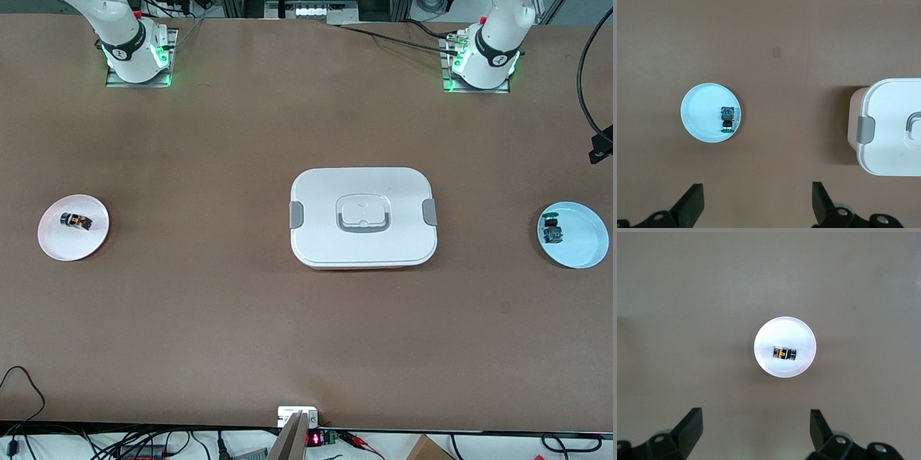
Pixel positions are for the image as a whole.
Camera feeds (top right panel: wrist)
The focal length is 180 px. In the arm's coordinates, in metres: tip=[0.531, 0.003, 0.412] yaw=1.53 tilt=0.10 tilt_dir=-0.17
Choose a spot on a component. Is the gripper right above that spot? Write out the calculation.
Component: pixel (727, 117)
Spot straight below the gripper: (769, 111)
Gap right in the image ≈ -0.123 m
Gap up in the image ≈ -0.013 m
Image right, in the arm's axes = (cos(yaw), sin(yaw)) = (cos(1.53), sin(1.53)) = (0.041, 0.999)
Image up, in the arm's axes = (-sin(yaw), cos(yaw)) = (-0.999, 0.041)
Move = gap right * image right + gap up * image up = -0.123 * (0.041, 0.999) + (-0.013) * (-0.999, 0.041) = (0.008, -0.123) m
New position = tip + move = (0.531, 0.003) + (0.008, -0.123) = (0.539, -0.120) m
Length of the move = sqrt(0.008^2 + (-0.123)^2) = 0.123 m
Lined up (within 0.02 m)? 0.123 >= 0.02, so no
